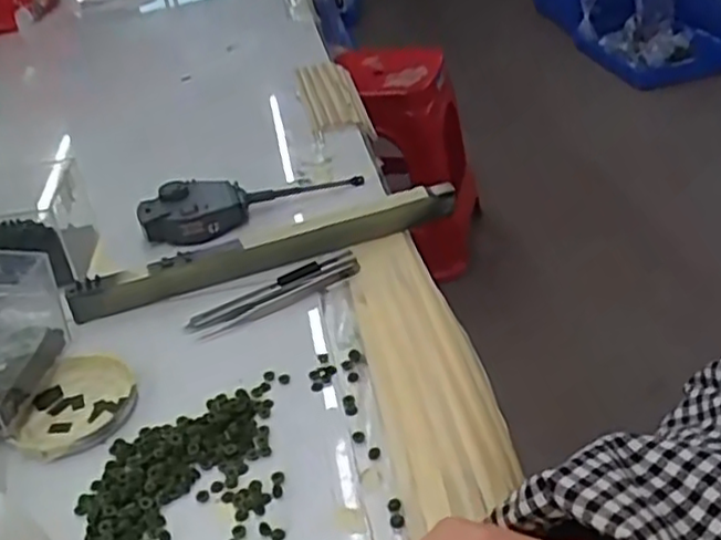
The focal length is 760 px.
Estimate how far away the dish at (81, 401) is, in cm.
47.2
